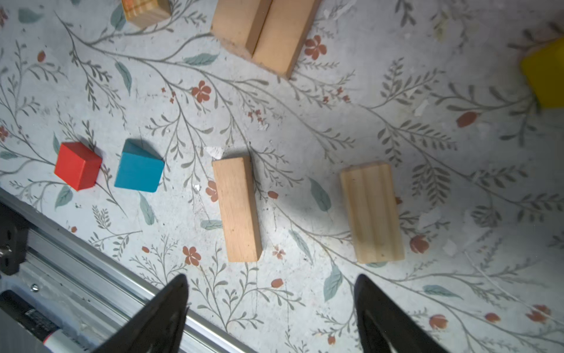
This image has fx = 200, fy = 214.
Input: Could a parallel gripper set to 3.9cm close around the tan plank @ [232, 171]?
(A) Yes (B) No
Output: A
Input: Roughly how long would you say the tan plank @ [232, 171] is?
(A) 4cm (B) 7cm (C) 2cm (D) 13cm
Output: B
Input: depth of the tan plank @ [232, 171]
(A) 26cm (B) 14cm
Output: B
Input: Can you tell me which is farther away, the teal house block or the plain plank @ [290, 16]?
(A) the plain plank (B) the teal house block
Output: B
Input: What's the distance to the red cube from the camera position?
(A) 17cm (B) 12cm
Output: A
